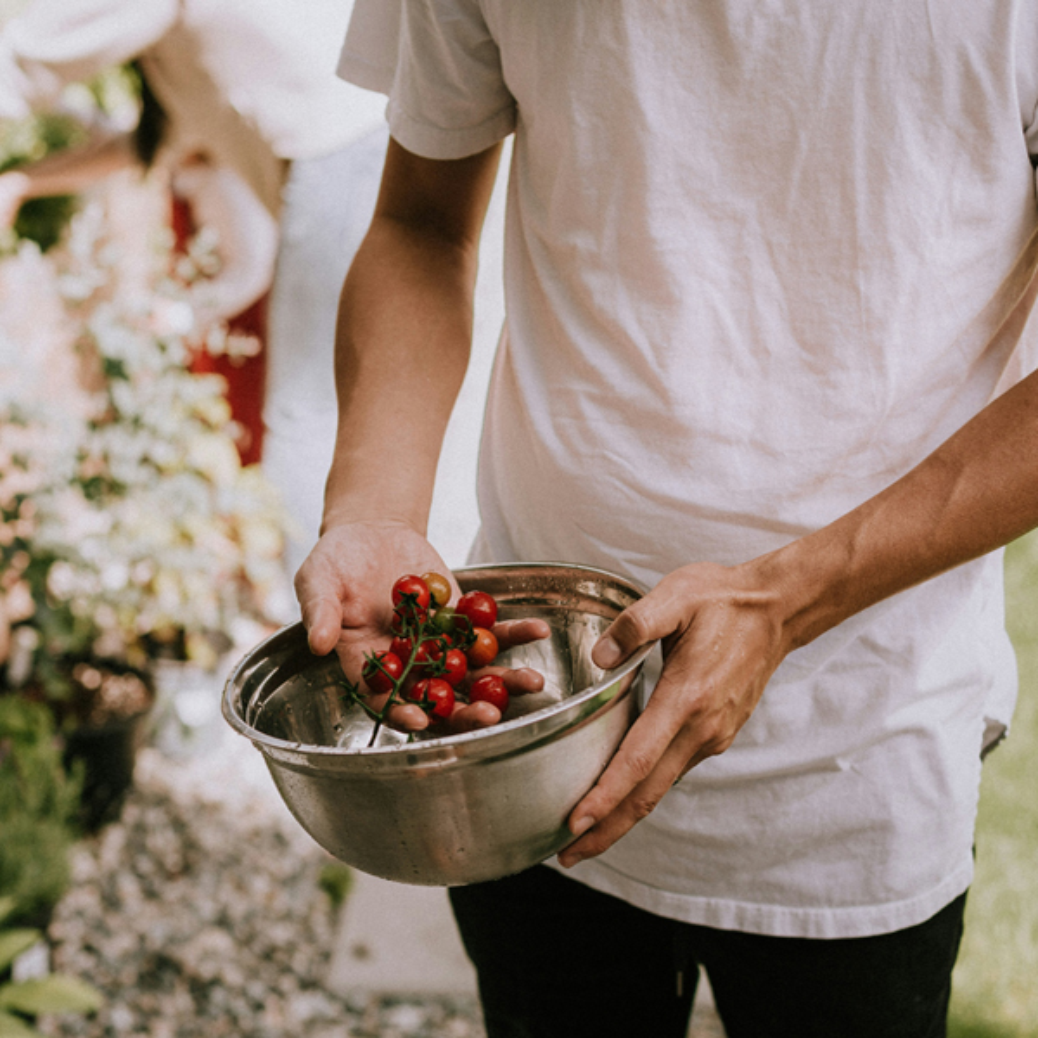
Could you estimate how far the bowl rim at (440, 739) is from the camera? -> 885 millimeters
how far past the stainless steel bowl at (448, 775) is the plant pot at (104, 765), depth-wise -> 1375 millimeters
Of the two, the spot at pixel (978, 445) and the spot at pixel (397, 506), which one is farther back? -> the spot at pixel (397, 506)
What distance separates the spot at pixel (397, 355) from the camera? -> 1211 millimeters
